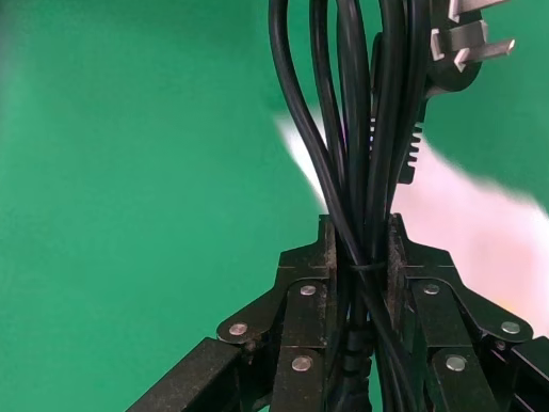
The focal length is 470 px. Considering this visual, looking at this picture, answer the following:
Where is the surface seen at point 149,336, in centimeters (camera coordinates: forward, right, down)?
(29.7, -7.6, 8.2)

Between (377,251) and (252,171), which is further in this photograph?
(252,171)

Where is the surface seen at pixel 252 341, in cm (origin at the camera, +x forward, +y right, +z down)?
(10.5, -0.5, 3.0)

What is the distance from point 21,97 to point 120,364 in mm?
192

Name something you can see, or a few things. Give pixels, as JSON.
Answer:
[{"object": "cord", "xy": [352, 106]}]

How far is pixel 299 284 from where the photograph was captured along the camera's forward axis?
0.407 feet

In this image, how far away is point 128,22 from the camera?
30.4 cm

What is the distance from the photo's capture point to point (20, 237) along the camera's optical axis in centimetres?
34.1

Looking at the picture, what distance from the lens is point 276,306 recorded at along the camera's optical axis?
0.381ft

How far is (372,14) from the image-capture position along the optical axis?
0.790 ft

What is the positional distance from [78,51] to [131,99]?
2.09 inches

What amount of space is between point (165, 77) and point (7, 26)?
13.3cm

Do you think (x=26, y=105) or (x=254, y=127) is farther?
(x=26, y=105)

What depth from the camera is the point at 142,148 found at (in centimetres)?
30.0

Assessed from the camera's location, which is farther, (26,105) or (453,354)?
(26,105)

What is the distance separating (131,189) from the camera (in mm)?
303

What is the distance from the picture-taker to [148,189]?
298 mm

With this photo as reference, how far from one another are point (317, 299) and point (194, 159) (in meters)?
0.185
